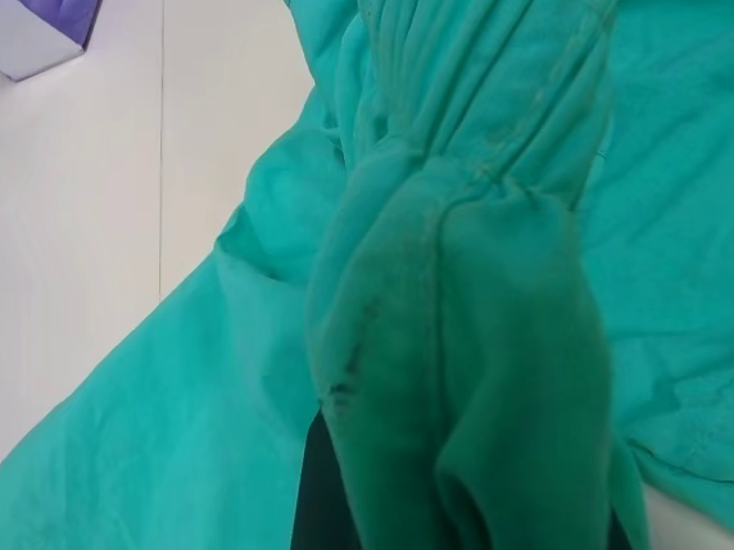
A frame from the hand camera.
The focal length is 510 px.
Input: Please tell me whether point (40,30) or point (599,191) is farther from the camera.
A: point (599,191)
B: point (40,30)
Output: B
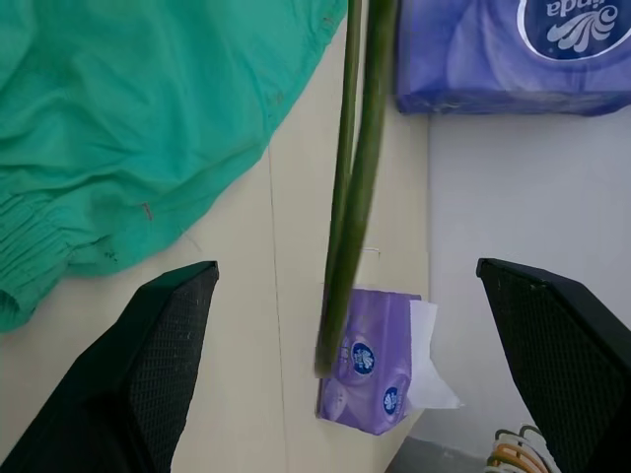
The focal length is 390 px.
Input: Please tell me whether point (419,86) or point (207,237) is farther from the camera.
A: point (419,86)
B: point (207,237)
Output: A
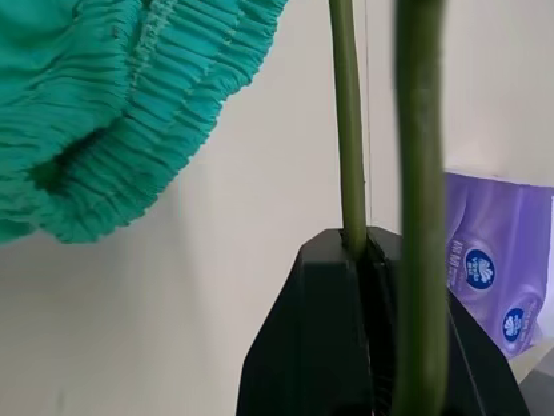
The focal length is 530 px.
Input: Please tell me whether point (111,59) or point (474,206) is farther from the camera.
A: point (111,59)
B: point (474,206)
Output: B
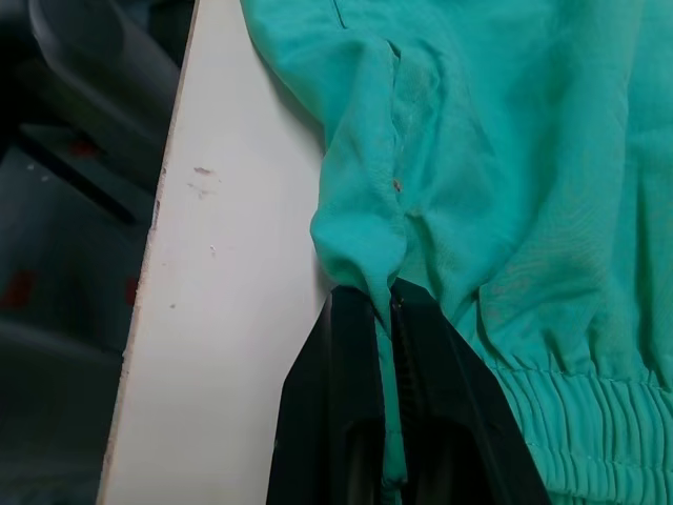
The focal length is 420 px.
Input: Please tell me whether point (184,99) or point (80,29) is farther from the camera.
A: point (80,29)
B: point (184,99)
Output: A
